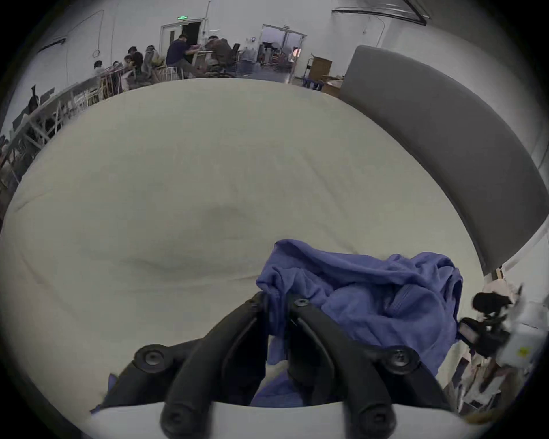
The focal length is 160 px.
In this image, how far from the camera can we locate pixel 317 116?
0.469 meters

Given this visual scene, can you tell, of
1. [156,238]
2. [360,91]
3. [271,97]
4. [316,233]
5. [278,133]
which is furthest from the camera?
[360,91]

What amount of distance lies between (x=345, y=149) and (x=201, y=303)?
1.342ft

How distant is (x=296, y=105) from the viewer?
1.651 ft

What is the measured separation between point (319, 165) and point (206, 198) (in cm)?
20.0

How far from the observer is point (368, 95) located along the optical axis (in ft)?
2.378

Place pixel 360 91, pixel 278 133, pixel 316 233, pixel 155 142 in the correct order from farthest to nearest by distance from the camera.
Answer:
1. pixel 360 91
2. pixel 278 133
3. pixel 155 142
4. pixel 316 233

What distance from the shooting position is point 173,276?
5.09 inches

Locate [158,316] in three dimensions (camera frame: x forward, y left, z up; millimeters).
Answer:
(105, 103, -86)

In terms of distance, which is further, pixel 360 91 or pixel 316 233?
pixel 360 91

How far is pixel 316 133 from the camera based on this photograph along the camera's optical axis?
37.0cm

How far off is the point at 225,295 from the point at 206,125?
12.84 inches

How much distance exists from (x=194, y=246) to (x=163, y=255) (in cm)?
3.5

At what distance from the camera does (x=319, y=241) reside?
7.30 inches

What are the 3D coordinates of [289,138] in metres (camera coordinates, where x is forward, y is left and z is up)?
(0.316, -0.031, 0.170)

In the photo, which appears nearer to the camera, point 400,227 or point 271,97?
point 400,227

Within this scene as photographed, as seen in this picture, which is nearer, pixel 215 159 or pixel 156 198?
pixel 156 198

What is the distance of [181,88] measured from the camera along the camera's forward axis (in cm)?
48.8

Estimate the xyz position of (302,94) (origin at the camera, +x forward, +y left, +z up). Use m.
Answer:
(0.680, -0.145, 0.643)

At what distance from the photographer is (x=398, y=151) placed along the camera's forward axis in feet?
1.699

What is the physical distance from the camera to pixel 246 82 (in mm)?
655

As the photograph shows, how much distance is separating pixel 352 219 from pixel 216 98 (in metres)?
0.529

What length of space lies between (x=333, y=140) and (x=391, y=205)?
0.219 metres
